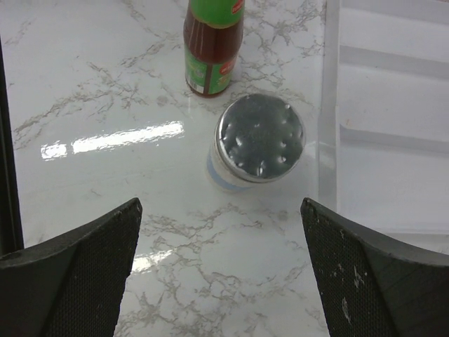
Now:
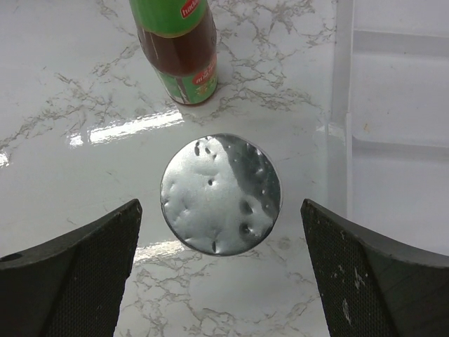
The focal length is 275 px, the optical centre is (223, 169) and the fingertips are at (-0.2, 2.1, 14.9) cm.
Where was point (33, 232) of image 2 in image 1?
[58, 201]
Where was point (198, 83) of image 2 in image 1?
[222, 73]
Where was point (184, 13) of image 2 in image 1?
[233, 10]
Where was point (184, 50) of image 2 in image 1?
[220, 42]
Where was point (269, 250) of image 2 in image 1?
[270, 221]
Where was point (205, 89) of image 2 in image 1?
[224, 80]
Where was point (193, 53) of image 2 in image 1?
[225, 46]
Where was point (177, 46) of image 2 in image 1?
[217, 37]
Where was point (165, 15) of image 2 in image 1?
[220, 8]
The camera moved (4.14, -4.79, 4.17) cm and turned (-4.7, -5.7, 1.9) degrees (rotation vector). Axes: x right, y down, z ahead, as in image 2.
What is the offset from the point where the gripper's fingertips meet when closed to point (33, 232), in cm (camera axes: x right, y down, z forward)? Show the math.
Match in image 1: (58, 201)
Lens distortion: small
Corrected for the turn = (58, 201) rotated by (4.7, 5.7, -1.9) degrees = (95, 182)
Shift in x = 95 - 33 = 62 px
Pixels from centre = 95 - 223 = -128 px
Depth = (focal length · move right - pixels from centre · move ahead) / shift = (275 · 4.14 - (-128) · 4.17) / 62 = (1138.5 - (-533.76)) / 62 = 1672.26 / 62 = 27.0 cm
Right of the camera ≈ -18.9 cm
Down from the camera ≈ 6.3 cm
Offset = (right, down, depth) - fingertips = (-18.9, 6.3, 27.0) - (-0.2, 2.1, 14.9) = (-18.7, 4.2, 12.1) cm
Between the fingers? no
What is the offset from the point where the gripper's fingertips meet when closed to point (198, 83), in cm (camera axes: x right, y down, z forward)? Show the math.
Match in image 1: (222, 73)
Lens distortion: small
Corrected for the turn = (222, 73) rotated by (4.7, 5.7, -1.9) degrees = (246, 46)
Shift in x = 246 - 198 = 48 px
Pixels from centre = 246 - 223 = 23 px
Depth = (focal length · move right - pixels from centre · move ahead) / shift = (275 · 4.14 - 23 · 4.17) / 48 = (1138.5 - 95.91) / 48 = 1042.59 / 48 = 21.7 cm
Right of the camera = (x - centre x) · depth / focal length = (198 - 223) · 21.7 / 275 = -2.0 cm
Down from the camera = (y - centre y) · depth / focal length = (83 - 169) · 21.7 / 275 = -6.8 cm
Offset = (right, down, depth) - fingertips = (-2.0, -6.8, 21.7) - (-0.2, 2.1, 14.9) = (-1.8, -8.9, 6.8) cm
Between the fingers? no
